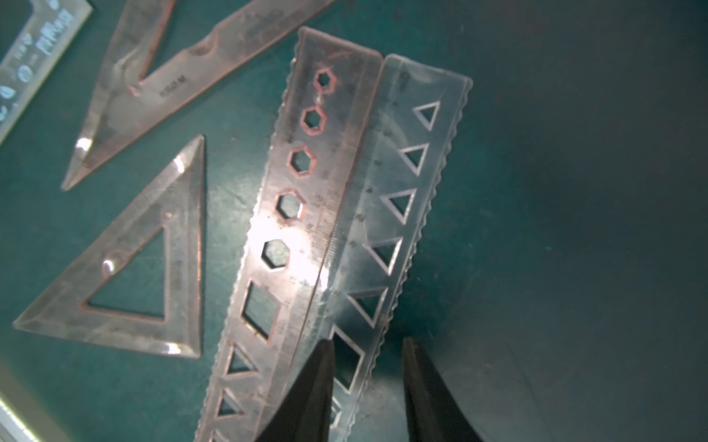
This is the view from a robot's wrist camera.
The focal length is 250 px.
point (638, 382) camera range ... 94 millimeters
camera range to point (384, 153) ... 93 millimeters
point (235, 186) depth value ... 99 millimeters
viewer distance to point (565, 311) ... 93 millimeters
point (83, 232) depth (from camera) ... 108 millimeters
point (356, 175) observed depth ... 95 millimeters
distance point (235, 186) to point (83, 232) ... 73 millimeters
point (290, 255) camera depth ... 100 millimeters
